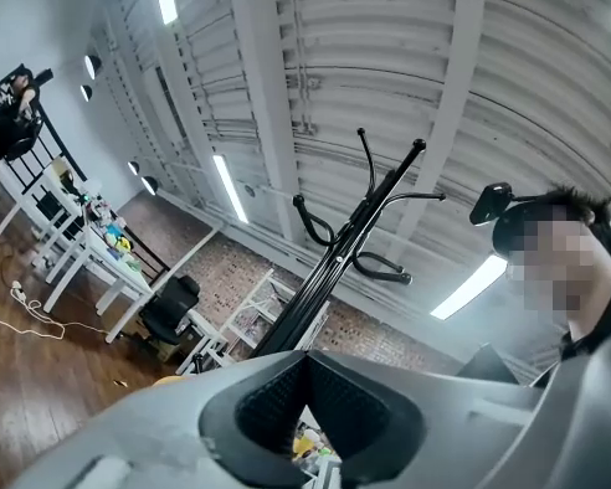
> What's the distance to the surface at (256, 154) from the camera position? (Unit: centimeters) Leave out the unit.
267.4
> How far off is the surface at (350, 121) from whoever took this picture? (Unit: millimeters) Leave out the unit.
1638
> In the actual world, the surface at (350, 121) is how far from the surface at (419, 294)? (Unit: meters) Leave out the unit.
2.654
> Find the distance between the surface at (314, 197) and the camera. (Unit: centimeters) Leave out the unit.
269.5
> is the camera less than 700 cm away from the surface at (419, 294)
yep
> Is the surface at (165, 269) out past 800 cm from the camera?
nope
